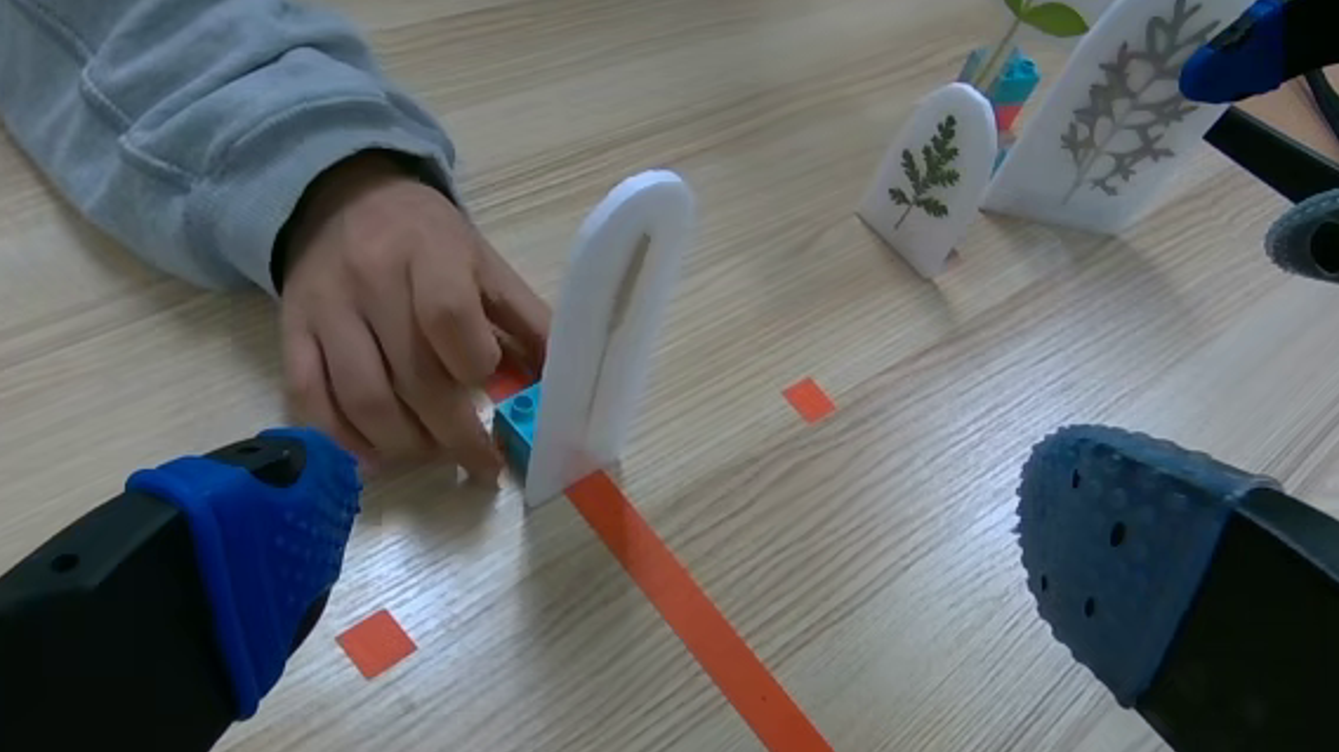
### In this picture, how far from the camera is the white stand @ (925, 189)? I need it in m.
0.464 m.

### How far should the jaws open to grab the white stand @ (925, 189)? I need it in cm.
Approximately 5.3 cm.

